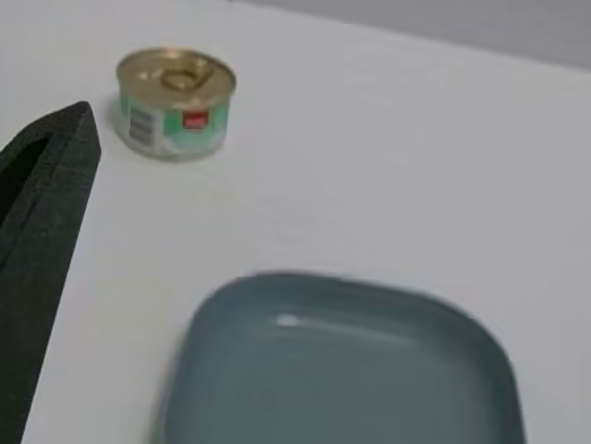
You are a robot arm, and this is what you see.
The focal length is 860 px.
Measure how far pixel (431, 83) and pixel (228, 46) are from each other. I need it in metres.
Around 0.148 m
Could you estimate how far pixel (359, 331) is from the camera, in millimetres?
Around 392 mm
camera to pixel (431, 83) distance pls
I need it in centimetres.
Around 60.9 cm
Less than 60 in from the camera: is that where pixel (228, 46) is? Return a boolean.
True
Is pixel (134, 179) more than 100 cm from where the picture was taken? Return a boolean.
False
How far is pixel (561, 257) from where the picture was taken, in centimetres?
Around 46.9 cm
